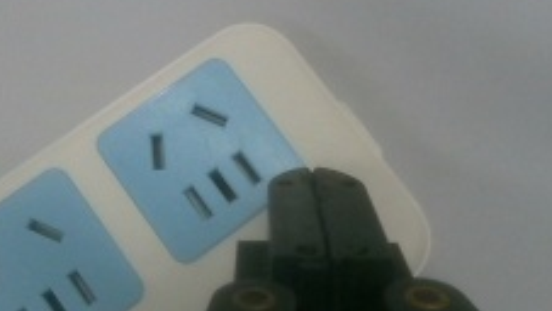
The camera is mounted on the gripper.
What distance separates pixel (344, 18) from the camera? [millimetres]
156 millimetres.

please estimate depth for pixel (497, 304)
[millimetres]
142 millimetres.

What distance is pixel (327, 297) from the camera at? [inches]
3.1 inches.

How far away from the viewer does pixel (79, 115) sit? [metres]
0.145 metres.

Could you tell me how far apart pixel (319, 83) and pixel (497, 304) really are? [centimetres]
7.8 centimetres.

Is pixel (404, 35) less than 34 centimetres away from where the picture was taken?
Yep.

